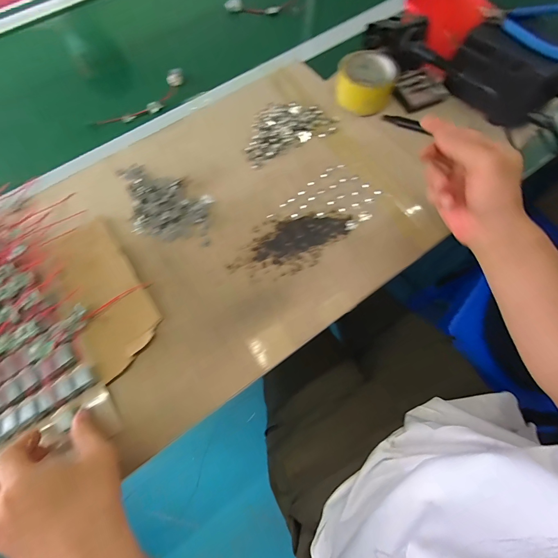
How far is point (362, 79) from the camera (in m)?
0.452
